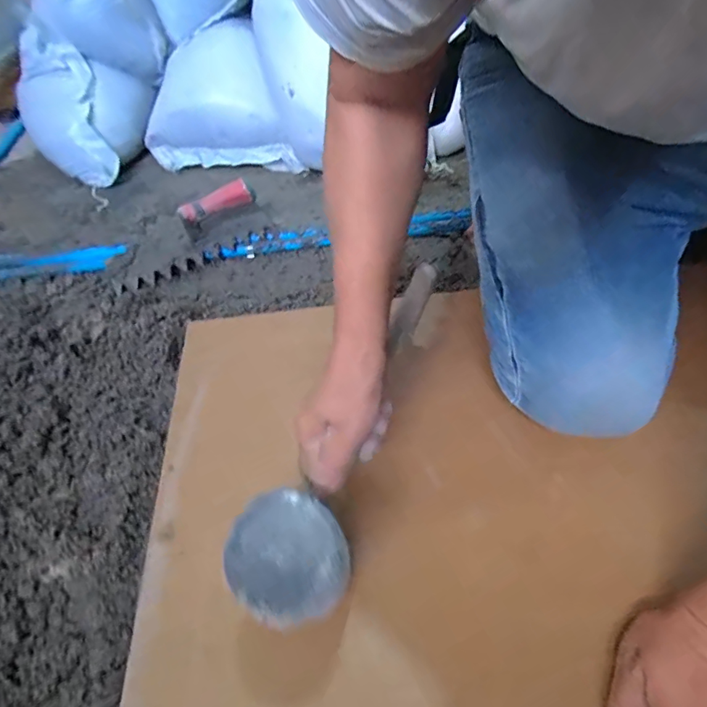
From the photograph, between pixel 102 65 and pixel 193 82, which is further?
pixel 193 82

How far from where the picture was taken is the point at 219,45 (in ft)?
3.038

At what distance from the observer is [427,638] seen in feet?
1.156

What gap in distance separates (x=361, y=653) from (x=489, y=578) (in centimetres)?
12.0

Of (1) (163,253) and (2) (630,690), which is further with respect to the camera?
(1) (163,253)

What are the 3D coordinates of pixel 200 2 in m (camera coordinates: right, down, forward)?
(-0.279, -0.641, 0.831)

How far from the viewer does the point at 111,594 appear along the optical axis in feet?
1.294

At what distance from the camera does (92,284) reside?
29.16 inches

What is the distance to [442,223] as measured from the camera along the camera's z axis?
30.60 inches

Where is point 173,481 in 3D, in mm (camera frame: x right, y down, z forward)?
(-178, 126, 449)

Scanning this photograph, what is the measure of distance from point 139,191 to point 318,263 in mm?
430

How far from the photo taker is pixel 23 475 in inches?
18.67

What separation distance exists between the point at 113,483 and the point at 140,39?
0.826 m

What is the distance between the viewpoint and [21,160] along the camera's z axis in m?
1.045

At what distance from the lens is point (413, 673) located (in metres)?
0.338

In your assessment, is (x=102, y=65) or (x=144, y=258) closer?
(x=144, y=258)

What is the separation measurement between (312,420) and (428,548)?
0.519ft

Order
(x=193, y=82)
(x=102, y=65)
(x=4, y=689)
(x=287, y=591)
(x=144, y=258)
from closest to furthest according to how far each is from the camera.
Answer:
1. (x=287, y=591)
2. (x=4, y=689)
3. (x=144, y=258)
4. (x=102, y=65)
5. (x=193, y=82)

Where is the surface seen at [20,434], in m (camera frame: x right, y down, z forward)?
(-0.370, 0.090, 0.504)

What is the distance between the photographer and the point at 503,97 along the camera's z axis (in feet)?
1.386

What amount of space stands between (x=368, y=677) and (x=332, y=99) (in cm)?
44.2

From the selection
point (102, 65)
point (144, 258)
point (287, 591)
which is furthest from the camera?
point (102, 65)

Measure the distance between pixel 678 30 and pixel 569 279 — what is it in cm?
21.1
